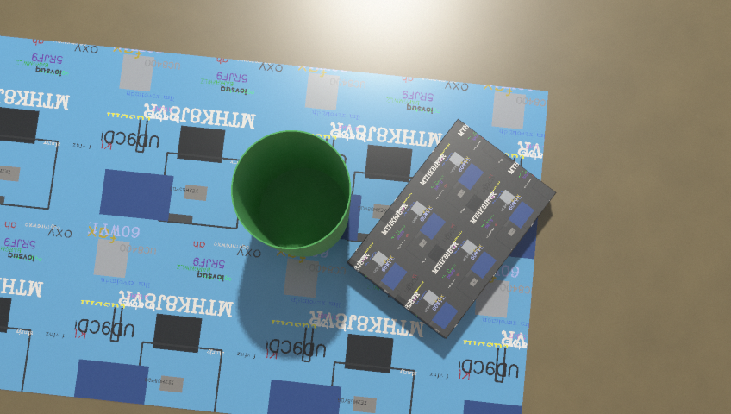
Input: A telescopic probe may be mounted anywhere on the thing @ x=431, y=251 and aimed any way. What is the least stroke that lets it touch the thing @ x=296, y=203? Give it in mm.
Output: approx. 21 mm
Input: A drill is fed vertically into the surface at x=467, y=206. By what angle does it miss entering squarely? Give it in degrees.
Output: approx. 0 deg
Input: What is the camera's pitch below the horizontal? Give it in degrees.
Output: approx. 83 deg
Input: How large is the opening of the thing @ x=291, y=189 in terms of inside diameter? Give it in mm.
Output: approx. 100 mm
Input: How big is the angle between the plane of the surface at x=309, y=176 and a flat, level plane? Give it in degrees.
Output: approx. 0 deg
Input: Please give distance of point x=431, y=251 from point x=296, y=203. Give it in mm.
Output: approx. 148 mm
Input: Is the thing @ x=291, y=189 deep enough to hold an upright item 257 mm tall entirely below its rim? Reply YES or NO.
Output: NO
